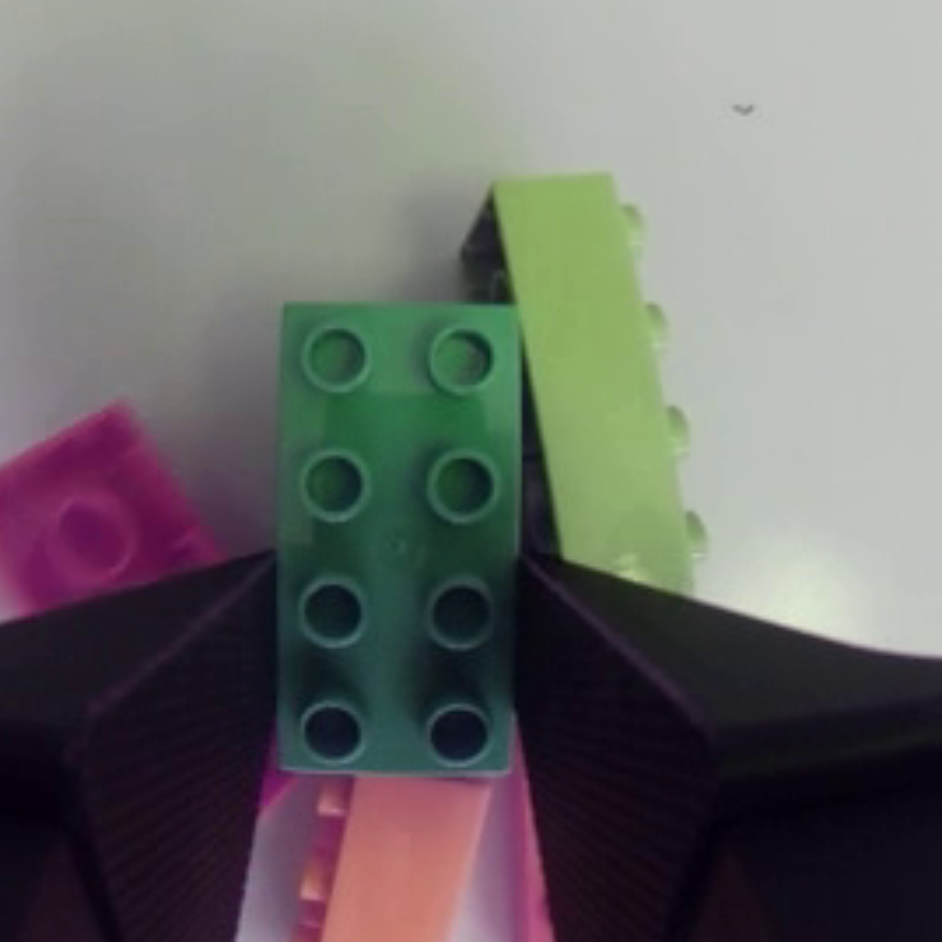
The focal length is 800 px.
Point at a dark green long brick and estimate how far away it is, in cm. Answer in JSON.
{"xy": [404, 530], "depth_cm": 10.1}
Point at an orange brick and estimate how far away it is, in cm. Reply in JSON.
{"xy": [386, 887], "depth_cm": 9.8}
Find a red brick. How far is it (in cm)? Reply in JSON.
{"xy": [89, 513], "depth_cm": 11.8}
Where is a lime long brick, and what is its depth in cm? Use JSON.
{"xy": [600, 369], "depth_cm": 10.7}
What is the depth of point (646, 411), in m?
0.11
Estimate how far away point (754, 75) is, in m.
0.15
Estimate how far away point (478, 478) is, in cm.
10.2
